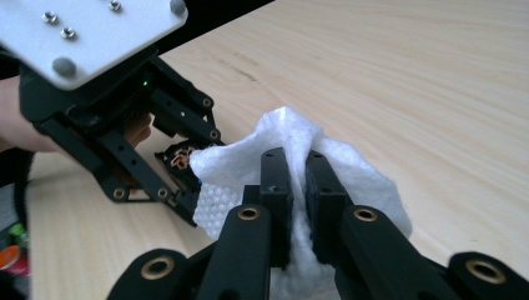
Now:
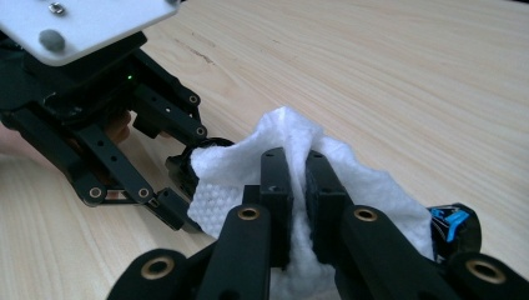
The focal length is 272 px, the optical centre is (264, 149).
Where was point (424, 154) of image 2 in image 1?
[490, 171]
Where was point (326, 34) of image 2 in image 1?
[369, 48]
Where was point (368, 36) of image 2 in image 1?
[415, 48]
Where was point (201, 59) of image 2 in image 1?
[246, 78]
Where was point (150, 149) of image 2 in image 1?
hidden
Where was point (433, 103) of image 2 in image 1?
[495, 115]
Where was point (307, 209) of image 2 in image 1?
on the gripper
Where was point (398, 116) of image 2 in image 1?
[456, 131]
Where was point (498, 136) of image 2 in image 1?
out of view
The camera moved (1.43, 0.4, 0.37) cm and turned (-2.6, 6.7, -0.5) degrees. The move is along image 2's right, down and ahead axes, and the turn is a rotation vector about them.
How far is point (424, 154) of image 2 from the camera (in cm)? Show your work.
In image 1: (490, 171)
Lens distortion: small
With the camera's turn undone = (490, 171) rotated by (2.6, -6.7, 0.5) degrees = (440, 159)
Parallax in x = 440 - 424 = 16 px
Pixels from centre = 440 - 264 = 176 px
Depth = (focal length * move right - pixels from centre * move ahead) / parallax = (272 * 1.43 - 176 * 0.37) / 16 = (388.96 - 65.12) / 16 = 323.84 / 16 = 20.2 cm
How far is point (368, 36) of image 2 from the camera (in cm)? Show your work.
In image 1: (415, 48)
Lens distortion: small
With the camera's turn undone = (415, 48) rotated by (2.6, -6.7, 0.5) degrees = (379, 41)
Parallax in x = 379 - 368 = 11 px
Pixels from centre = 379 - 264 = 115 px
Depth = (focal length * move right - pixels from centre * move ahead) / parallax = (272 * 1.43 - 115 * 0.37) / 11 = (388.96 - 42.55) / 11 = 346.41 / 11 = 31.5 cm
